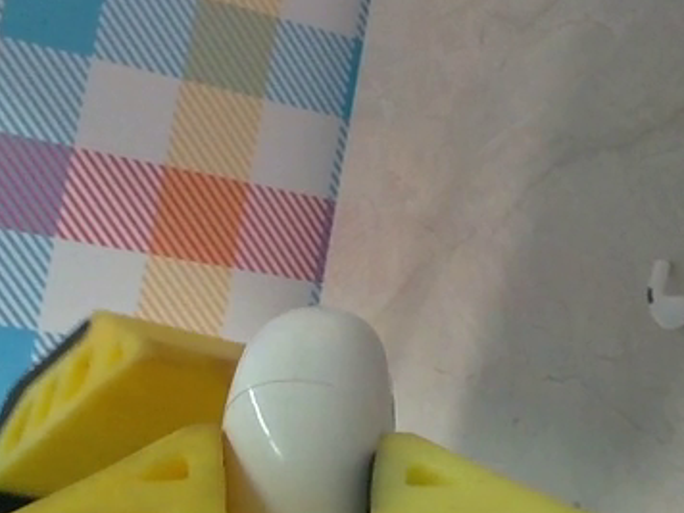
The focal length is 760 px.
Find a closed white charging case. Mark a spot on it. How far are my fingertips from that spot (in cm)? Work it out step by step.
Where the fingertips would meet: at (298, 475), depth ≈ 9.3 cm
Closed white charging case: at (310, 390), depth ≈ 8.8 cm
Ahead = object depth - fingertip depth = 8.8 - 9.3 = -0.5 cm
Right of the fingertips ≈ 0.1 cm
Down from the fingertips ≈ -1.2 cm
Total distance = √(ahead² + right² + down²) = √((-0.5)² + 0.1² + (-1.2)²) = 1.3 cm
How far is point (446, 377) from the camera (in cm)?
48.8
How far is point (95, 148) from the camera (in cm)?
72.0
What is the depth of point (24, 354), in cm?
69.4
